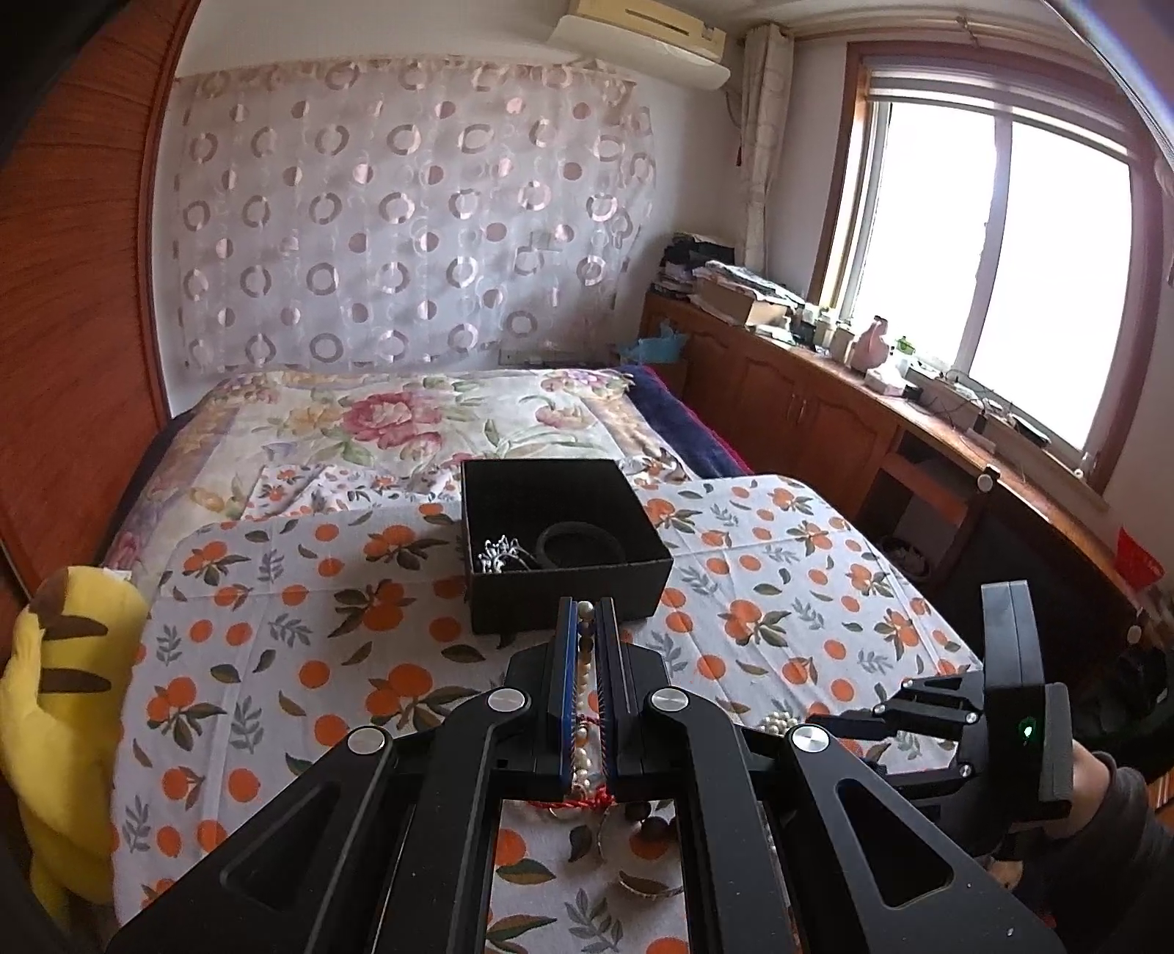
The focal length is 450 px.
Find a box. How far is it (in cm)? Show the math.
Location: (507, 498)
Edge pixels: (465, 548), (658, 536)
Apparent span = sqrt((658 - 465)^2 + (548 - 536)^2) = 193 px
Real span ≈ 14.1 cm
Depth = focal length * real span / apparent span = 450 * 14.1 / 193 = 32.9 cm
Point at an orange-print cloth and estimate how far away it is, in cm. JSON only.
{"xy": [287, 634], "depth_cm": 24.2}
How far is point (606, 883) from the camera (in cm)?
15.9
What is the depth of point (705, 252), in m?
1.933
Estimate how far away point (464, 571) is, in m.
0.324
